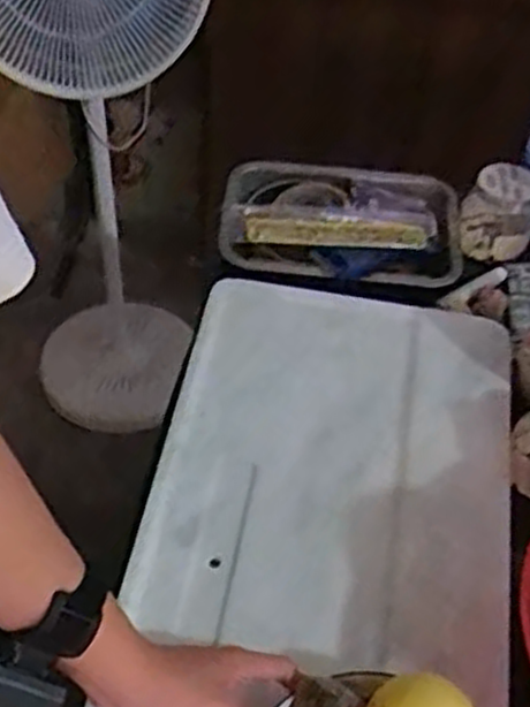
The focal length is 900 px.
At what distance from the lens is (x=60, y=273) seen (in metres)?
1.87

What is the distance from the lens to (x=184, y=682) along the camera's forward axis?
1.769 feet

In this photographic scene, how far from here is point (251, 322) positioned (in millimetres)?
874

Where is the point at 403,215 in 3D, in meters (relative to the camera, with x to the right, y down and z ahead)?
(0.152, -0.148, 1.016)

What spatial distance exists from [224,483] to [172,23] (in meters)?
0.75

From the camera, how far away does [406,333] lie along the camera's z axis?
881 mm

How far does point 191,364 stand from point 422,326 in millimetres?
230

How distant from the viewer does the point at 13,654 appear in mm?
489

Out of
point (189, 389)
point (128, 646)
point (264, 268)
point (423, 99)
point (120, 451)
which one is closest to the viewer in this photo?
point (128, 646)

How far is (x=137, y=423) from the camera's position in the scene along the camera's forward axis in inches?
66.57

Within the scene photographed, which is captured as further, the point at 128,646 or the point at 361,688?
the point at 361,688

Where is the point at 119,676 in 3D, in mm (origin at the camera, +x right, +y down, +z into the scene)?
(-89, 198, 528)

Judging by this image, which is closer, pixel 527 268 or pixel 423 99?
pixel 527 268

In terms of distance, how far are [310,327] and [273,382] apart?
8.6 centimetres

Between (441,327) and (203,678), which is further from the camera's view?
(441,327)

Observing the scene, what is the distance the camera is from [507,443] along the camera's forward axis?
81.0 cm

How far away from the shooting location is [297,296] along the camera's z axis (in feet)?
3.00

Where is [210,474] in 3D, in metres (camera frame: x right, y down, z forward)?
(-0.047, 0.104, 0.759)

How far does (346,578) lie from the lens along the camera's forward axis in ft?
2.26

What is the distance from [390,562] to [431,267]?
1.190 feet

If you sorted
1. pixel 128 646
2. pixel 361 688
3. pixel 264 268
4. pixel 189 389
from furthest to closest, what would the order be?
pixel 264 268, pixel 189 389, pixel 361 688, pixel 128 646

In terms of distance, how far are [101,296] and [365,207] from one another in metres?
0.90

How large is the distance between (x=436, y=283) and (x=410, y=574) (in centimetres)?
32.3
